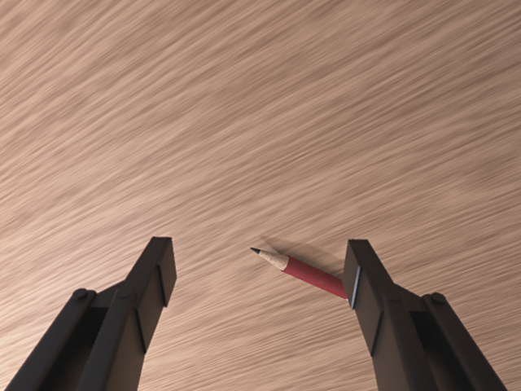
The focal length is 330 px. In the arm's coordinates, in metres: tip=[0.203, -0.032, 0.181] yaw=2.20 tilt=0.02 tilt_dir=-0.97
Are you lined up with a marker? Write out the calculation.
Marker: pixel (304, 272)
Going straight down, the gripper lands at: (265, 152)
Gap right in the picture ≈ 0.040 m
Gap up in the picture ≈ -0.116 m
Picture right, in the arm's axes = (cos(yaw), sin(yaw)) = (cos(2.20), sin(2.20)) = (-0.589, 0.808)
Picture up, in the arm's axes = (-sin(yaw), cos(yaw)) = (-0.808, -0.589)
Move = gap right × picture right + gap up × picture up = 0.040 × (-0.589, 0.808) + (-0.116) × (-0.808, -0.589) = (0.070, 0.101) m
New position = tip + move = (0.203, -0.032) + (0.070, 0.101) = (0.273, 0.069) m
Length of the move = √(0.070² + 0.101²) = 0.123 m
Lined up (within 0.02 m)? 0.123 ≥ 0.02, so no
